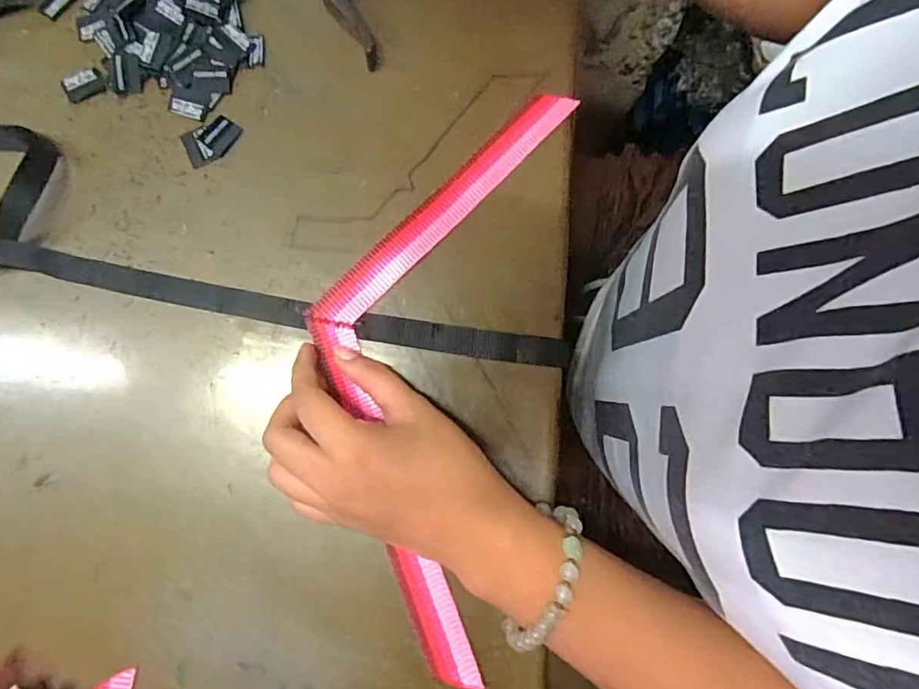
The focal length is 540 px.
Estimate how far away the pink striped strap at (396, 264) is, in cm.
31.2
